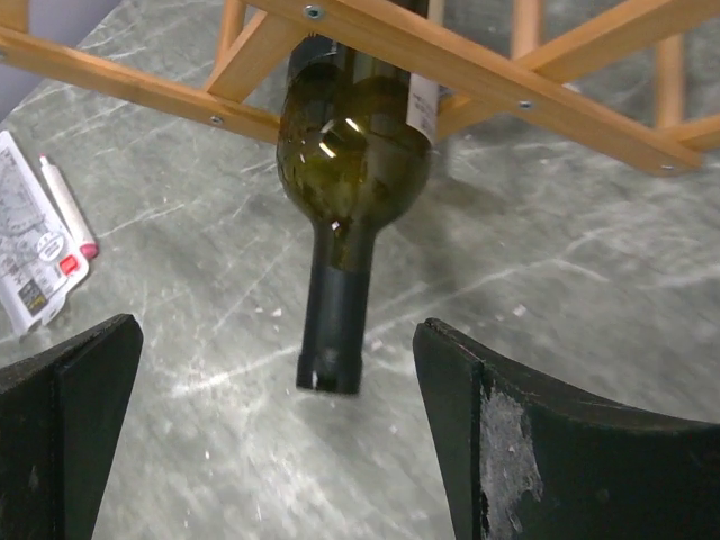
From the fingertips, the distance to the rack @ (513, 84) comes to 14.1 centimeters.
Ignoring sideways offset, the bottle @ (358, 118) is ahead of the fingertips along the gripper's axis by 10.6 centimeters.
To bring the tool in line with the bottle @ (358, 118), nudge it right.
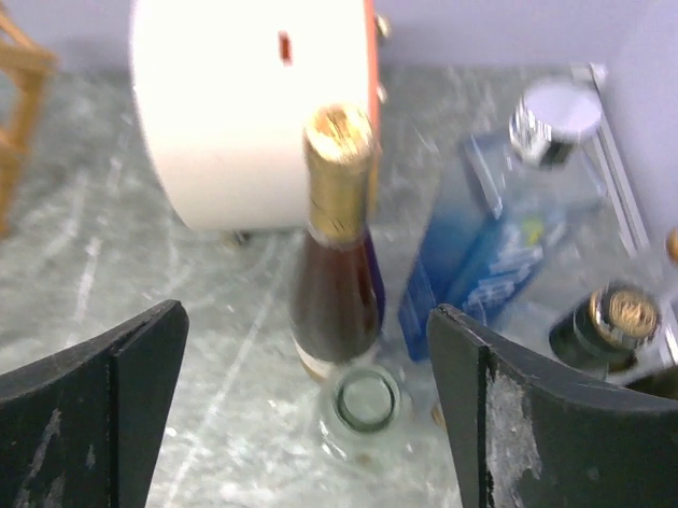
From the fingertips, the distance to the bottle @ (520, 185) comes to 13.4 centimeters.
